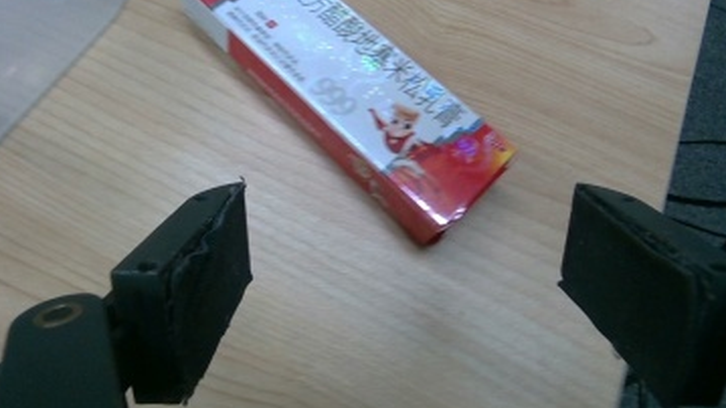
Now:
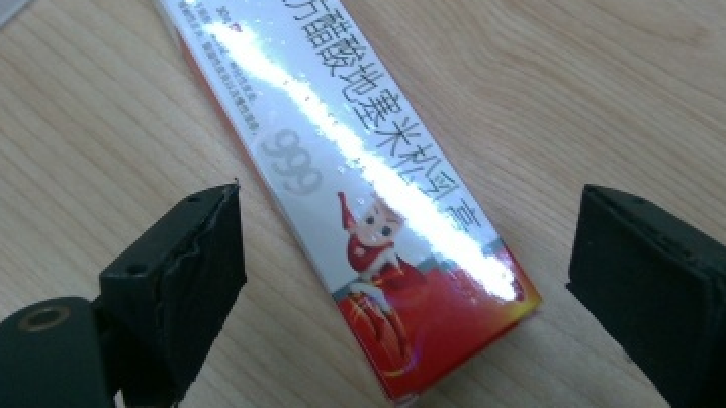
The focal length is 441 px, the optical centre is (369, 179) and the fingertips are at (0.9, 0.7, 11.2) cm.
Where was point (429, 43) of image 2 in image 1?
[396, 27]
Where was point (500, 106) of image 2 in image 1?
[454, 59]
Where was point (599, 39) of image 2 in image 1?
[506, 10]
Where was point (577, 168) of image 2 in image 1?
[515, 90]
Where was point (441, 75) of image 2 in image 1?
[409, 46]
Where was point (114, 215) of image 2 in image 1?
[194, 177]
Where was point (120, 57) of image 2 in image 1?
[173, 69]
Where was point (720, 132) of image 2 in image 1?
[597, 53]
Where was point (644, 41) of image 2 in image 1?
[534, 7]
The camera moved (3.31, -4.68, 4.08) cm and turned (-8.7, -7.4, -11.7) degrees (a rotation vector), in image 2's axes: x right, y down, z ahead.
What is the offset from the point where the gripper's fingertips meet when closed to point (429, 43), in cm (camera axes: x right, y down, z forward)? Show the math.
In image 1: (396, 27)
Lens distortion: small
With the camera's turn undone = (396, 27) rotated by (8.7, 7.4, 11.7) degrees = (498, -41)
Shift in y = -41 - 43 = -84 px
Pixels from centre = -41 - 179 = -220 px
Depth = (focal length × move down - pixels from centre × move ahead) / shift = (441 × (-4.68) - (-220) × 4.08) / (-84) = (-2063.88 - (-897.6)) / (-84) = -1166.28 / (-84) = 13.9 cm
Right of the camera = (x - centre x) × depth / focal length = (429 - 369) × 13.9 / 441 = 1.9 cm
Down from the camera = (y - centre y) × depth / focal length = (43 - 179) × 13.9 / 441 = -4.3 cm
From the fingertips = (right, down, depth) - fingertips = (1.9, -4.3, 13.9) - (0.9, 0.7, 11.2) = (1.0, -5.0, 2.7) cm
Between the fingers? no
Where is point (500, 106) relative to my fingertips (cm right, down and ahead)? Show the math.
In image 1: (454, 59)
Lens distortion: small
With the camera's turn undone = (454, 59) rotated by (8.7, 7.4, 11.7) degrees = (553, 6)
Shift in y = 6 - 106 = -100 px
Pixels from centre = 6 - 179 = -173 px
Depth = (focal length × move down - pixels from centre × move ahead) / shift = (441 × (-4.68) - (-173) × 4.08) / (-100) = (-2063.88 - (-705.84)) / (-100) = -1358.04 / (-100) = 13.6 cm
Right of the camera = (x - centre x) × depth / focal length = (500 - 369) × 13.6 / 441 = 4.0 cm
Down from the camera = (y - centre y) × depth / focal length = (106 - 179) × 13.6 / 441 = -2.3 cm
From the fingertips = (right, down, depth) - fingertips = (4.0, -2.3, 13.6) - (0.9, 0.7, 11.2) = (3.1, -3.0, 2.4) cm
Between the fingers? no
